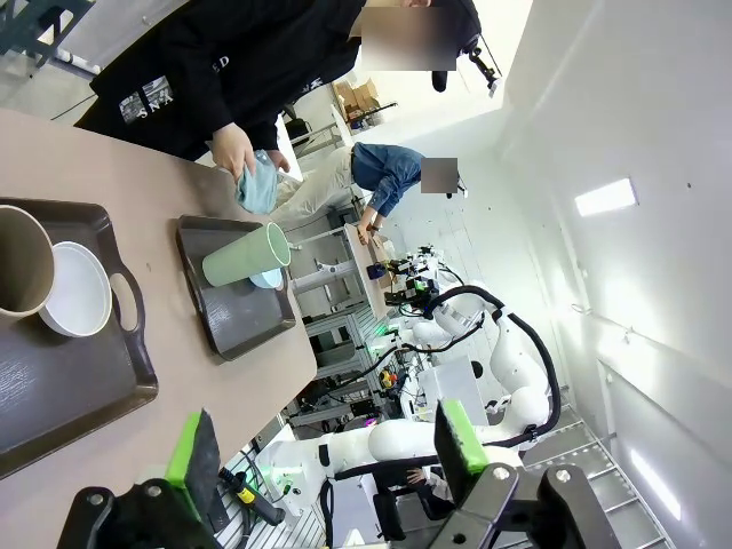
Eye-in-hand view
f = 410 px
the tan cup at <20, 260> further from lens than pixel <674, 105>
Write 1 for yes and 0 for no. 0
